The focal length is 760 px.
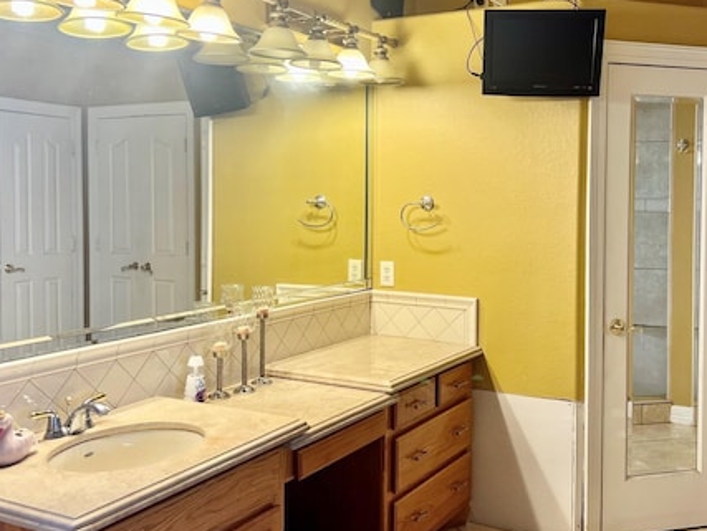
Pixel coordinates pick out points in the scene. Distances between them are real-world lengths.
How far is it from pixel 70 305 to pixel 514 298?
1872mm

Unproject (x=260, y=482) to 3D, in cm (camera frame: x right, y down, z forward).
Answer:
(-25, 58, 209)

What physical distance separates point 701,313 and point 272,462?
216cm

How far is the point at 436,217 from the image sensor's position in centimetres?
347

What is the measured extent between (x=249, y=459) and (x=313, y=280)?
1.42 metres

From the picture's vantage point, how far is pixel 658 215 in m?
3.27

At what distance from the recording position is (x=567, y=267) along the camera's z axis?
320cm

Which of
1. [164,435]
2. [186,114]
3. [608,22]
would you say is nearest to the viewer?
[164,435]

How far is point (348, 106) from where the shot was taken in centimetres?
350

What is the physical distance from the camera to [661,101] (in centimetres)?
323

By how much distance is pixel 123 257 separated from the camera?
7.91ft

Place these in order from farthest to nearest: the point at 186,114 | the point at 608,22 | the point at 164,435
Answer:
the point at 608,22 > the point at 186,114 > the point at 164,435

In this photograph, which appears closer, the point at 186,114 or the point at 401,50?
the point at 186,114

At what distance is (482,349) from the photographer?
3415 millimetres

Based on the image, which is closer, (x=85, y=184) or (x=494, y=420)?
(x=85, y=184)

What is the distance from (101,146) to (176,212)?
15.8 inches

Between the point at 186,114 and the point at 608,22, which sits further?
the point at 608,22

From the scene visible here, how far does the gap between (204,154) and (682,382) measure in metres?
2.29

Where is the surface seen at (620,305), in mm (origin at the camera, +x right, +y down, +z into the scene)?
(1143, 169, 3241)

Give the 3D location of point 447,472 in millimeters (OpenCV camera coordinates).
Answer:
(396, 860, 3227)

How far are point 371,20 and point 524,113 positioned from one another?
34.1 inches

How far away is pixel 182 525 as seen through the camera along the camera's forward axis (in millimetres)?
1845

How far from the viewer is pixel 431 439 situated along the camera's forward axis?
3072 mm
